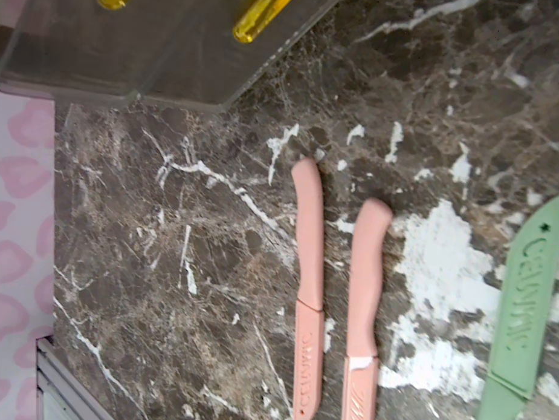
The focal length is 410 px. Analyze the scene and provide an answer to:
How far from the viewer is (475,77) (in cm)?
20.0

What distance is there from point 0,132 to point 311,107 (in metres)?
0.44

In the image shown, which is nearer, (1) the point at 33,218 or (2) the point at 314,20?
(2) the point at 314,20

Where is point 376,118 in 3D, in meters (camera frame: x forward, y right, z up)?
(0.232, 0.054, 0.046)

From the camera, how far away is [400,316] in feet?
0.74

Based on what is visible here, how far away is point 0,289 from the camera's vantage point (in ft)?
1.74

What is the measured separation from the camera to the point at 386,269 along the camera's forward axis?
0.756 feet

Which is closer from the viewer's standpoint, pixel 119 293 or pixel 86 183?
pixel 119 293

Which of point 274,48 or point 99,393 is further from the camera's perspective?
point 99,393

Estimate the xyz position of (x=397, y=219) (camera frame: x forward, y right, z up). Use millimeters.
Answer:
(226, 65, -6)

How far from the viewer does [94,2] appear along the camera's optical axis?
6.37 inches

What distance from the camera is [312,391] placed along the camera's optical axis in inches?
10.20

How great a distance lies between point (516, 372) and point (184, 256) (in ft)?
0.83

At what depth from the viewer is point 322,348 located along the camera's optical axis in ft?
0.84

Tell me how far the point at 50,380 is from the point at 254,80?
1.675 ft

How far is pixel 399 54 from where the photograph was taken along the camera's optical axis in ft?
0.73

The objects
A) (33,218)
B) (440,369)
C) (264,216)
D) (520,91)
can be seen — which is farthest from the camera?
(33,218)

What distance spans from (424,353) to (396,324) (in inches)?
0.79

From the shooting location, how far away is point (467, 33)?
20.2 centimetres

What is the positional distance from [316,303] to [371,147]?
0.309 ft

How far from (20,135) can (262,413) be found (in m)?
0.45

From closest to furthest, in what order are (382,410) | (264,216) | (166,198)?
(382,410)
(264,216)
(166,198)

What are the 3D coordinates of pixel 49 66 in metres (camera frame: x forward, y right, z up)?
(0.178, -0.100, 0.057)
